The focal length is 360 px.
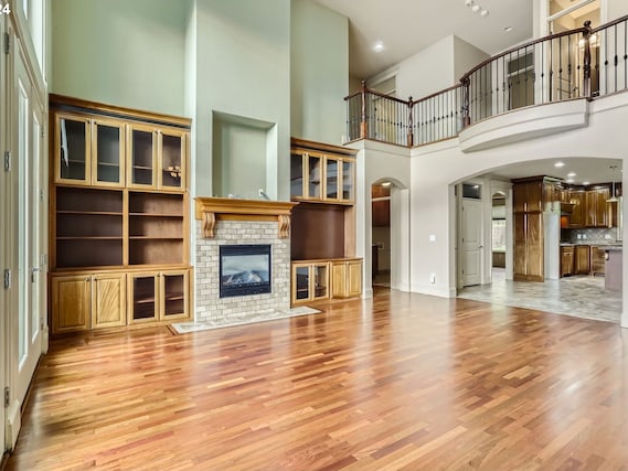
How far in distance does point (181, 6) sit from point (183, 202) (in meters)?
3.11

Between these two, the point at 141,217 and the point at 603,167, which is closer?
the point at 141,217

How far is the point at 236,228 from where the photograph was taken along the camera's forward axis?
17.9ft

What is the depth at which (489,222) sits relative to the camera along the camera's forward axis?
8.95 meters

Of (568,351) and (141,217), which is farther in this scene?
(141,217)

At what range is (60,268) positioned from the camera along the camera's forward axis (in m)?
4.62

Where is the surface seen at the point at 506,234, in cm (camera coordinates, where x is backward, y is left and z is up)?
(-990, -535, 3)

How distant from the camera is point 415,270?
25.3 feet

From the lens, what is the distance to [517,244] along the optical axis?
9.72m

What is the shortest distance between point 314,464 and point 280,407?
69 centimetres

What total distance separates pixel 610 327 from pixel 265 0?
7.02 metres

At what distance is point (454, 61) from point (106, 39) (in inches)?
267

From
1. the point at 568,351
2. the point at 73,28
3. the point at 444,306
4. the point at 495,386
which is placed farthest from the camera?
the point at 444,306

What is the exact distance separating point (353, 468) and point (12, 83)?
3.06 metres

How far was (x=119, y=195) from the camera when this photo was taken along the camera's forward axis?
202 inches

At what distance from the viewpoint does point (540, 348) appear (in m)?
3.92

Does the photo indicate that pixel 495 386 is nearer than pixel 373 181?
Yes

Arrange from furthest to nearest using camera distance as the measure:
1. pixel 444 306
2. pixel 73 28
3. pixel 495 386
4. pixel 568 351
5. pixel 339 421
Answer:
pixel 444 306
pixel 73 28
pixel 568 351
pixel 495 386
pixel 339 421

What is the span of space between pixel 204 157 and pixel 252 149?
100cm

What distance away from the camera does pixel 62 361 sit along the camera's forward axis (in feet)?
11.6

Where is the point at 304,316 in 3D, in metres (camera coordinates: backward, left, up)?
(-5.50, 0.15, -1.25)

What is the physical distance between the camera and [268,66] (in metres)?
5.76

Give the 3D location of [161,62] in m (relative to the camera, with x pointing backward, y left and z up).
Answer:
(-5.45, 2.34, 2.66)
